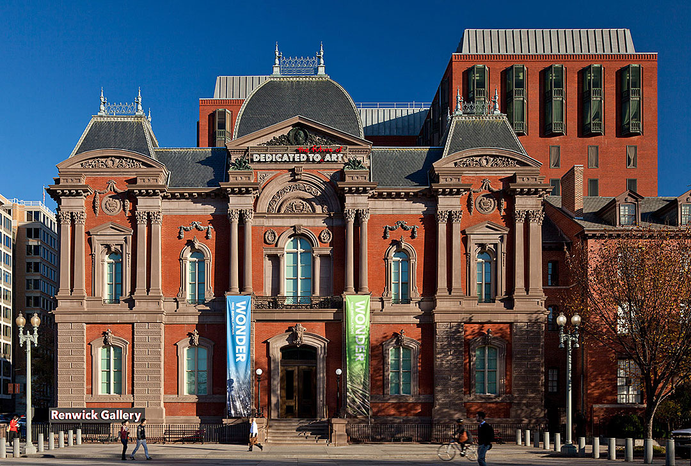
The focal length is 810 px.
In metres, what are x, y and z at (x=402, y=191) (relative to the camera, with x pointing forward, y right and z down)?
(47.81, 3.37, -2.45)

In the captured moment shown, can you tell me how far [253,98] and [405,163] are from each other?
33.8 ft

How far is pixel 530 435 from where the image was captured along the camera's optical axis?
43.8 m

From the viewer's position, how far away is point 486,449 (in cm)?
2816

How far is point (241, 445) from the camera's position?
43.8 metres

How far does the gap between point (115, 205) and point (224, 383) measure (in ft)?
40.1

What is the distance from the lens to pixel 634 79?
239ft

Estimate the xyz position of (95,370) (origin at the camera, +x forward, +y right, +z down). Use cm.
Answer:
(4653, -1434, 787)

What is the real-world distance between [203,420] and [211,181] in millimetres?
13969

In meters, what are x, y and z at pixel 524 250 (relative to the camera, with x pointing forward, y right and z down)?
(47.97, 10.59, 1.06)

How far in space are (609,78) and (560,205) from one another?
19235mm

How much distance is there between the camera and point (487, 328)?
47.2 metres

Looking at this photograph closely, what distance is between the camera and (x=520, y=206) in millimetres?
47719

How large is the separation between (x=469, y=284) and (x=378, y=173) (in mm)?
8647

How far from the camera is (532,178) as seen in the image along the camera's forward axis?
156 feet

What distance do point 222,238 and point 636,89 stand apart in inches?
1711

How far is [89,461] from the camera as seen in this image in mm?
35250

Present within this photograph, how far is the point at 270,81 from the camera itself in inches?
2013
